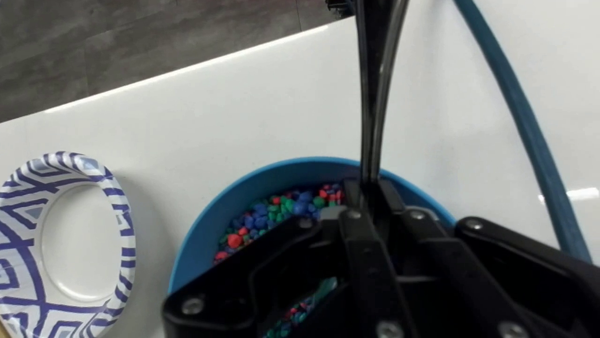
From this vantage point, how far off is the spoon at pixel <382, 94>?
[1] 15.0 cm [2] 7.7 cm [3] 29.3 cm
1
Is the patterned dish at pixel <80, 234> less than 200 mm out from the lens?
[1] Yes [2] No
2
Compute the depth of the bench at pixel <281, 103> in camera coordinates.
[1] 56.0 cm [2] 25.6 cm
2
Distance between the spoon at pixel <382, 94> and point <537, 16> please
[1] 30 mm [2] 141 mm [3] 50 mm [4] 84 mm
2
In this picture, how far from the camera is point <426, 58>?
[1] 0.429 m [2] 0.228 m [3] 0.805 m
2
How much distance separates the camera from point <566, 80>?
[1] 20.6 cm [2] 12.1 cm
1
